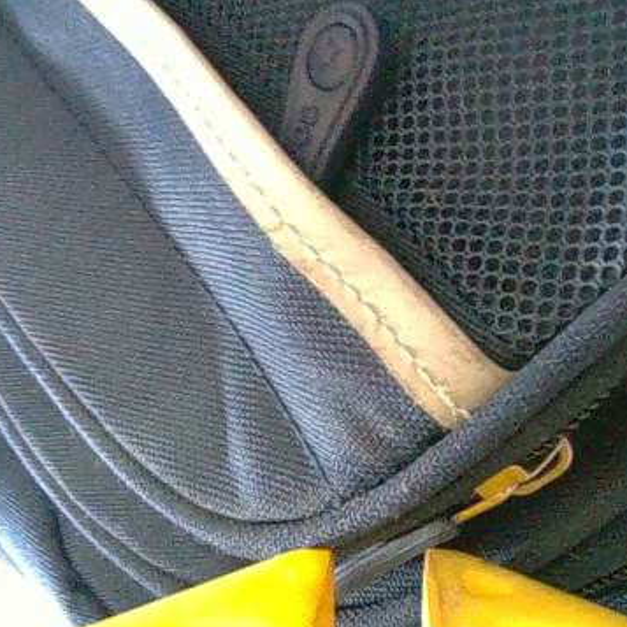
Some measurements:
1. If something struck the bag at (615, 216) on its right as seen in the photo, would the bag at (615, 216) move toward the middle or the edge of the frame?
the middle
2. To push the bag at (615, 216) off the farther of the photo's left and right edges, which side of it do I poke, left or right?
right
